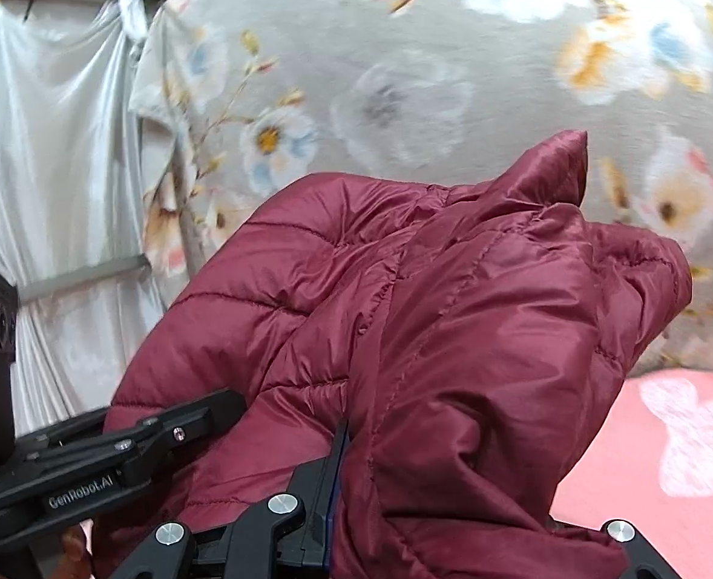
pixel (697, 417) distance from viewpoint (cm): 37.7
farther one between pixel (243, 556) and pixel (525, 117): pixel (525, 117)
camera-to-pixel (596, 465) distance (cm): 38.9
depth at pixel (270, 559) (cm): 5.5
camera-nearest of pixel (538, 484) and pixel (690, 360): pixel (538, 484)
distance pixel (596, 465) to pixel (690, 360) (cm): 31.6
